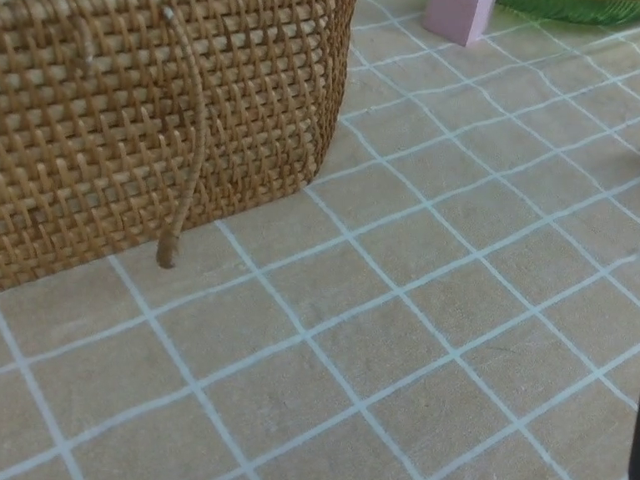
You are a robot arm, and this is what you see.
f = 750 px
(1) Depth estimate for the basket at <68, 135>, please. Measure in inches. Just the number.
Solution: 11.0
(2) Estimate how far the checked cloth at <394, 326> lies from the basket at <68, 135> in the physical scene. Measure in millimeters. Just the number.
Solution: 149
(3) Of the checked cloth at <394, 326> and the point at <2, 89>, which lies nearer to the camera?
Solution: point at <2, 89>
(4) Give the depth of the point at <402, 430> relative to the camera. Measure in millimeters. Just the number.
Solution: 287
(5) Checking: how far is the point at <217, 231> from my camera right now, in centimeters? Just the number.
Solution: 35.9
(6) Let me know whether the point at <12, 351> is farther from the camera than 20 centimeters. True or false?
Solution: True.
